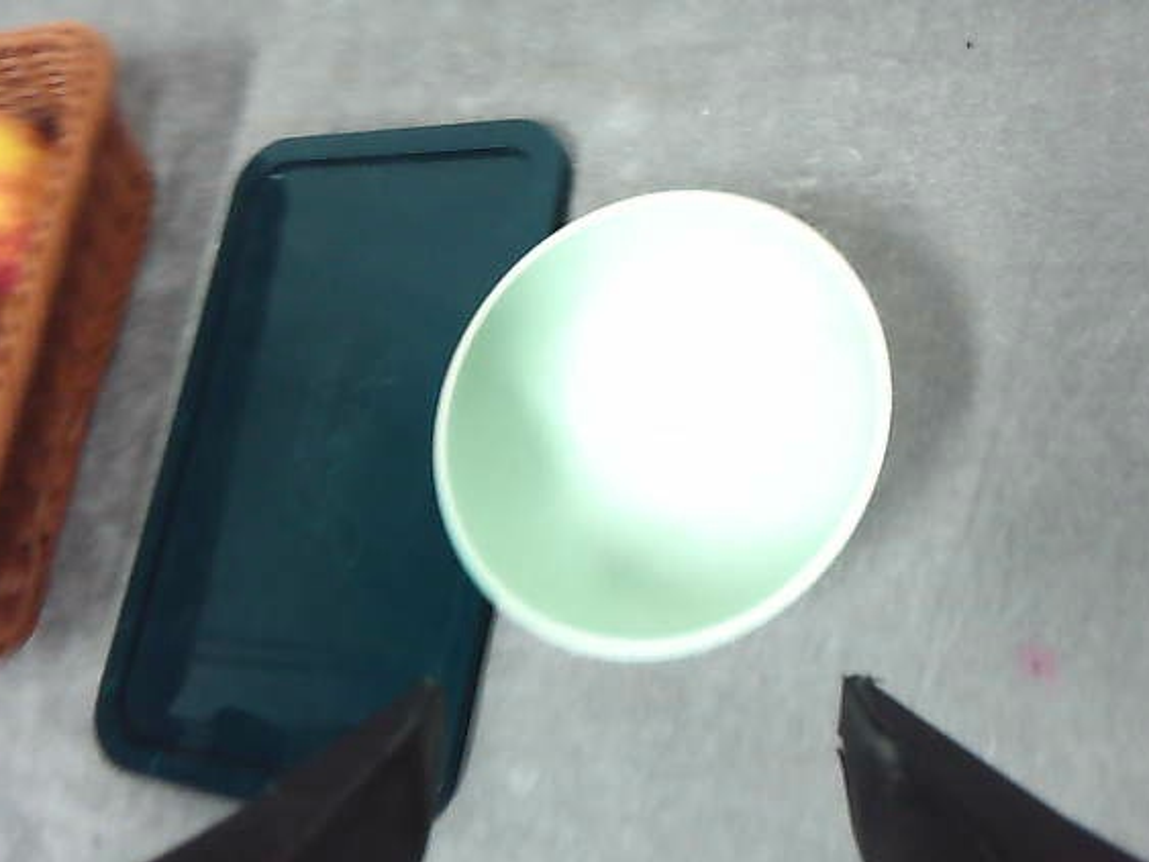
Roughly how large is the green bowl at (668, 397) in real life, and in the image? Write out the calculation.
Actual size: about 13.8 cm
Edge pixels: (554, 642), (771, 207)
Apparent size = sqrt((771 - 554)^2 + (642 - 207)^2) = 486 px
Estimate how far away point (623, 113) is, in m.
0.358
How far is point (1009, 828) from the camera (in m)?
0.085
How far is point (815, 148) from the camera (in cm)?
32.6
